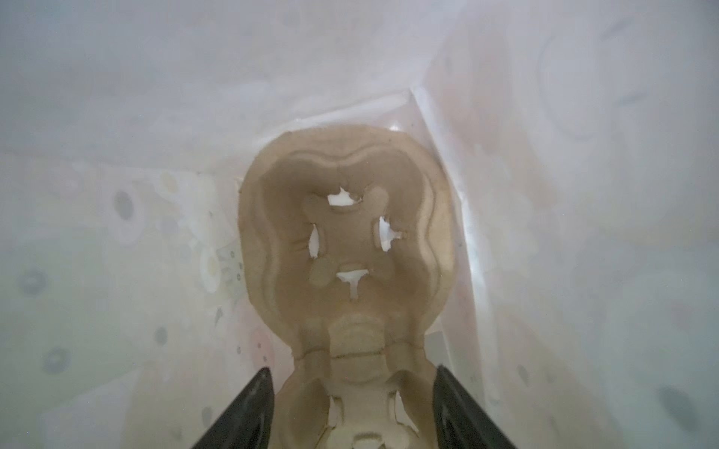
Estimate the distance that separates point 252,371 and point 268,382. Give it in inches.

I'd say 4.9 in.

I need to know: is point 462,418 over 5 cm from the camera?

Yep

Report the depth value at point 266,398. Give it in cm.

Roughly 8.5 cm from the viewpoint.

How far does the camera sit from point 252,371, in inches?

I'd estimate 7.5 in.

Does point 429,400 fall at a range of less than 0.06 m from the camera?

Nope

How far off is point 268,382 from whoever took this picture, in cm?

About 8.7 cm from the camera.

